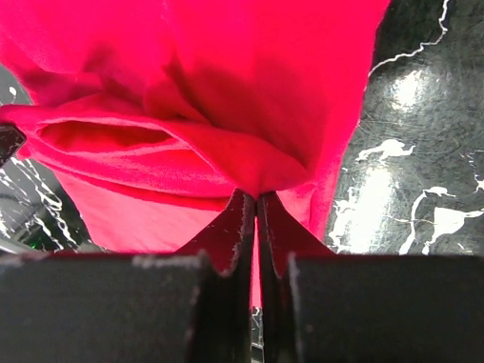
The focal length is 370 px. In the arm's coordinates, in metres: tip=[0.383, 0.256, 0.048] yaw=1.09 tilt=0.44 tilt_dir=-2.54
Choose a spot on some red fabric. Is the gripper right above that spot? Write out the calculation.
Red fabric: at (187, 44)
Going straight down, the gripper lands at: (287, 132)
Offset right in the image: about -0.037 m
Offset up in the image: about 0.046 m
Image right, in the arm's axes = (cos(yaw), sin(yaw)) = (cos(1.09), sin(1.09)) = (0.462, 0.887)
Image up, in the arm's axes = (-sin(yaw), cos(yaw)) = (-0.887, 0.462)
Move = offset right * image right + offset up * image up = -0.037 * (0.462, 0.887) + 0.046 * (-0.887, 0.462) = (-0.058, -0.012) m
Goal = tip + move = (0.383, 0.256) + (-0.058, -0.012) = (0.325, 0.244) m
Distance to move = sqrt((-0.058)^2 + (-0.012)^2) = 0.059 m
Lined up (within 0.02 m)? 0.059 >= 0.02, so no
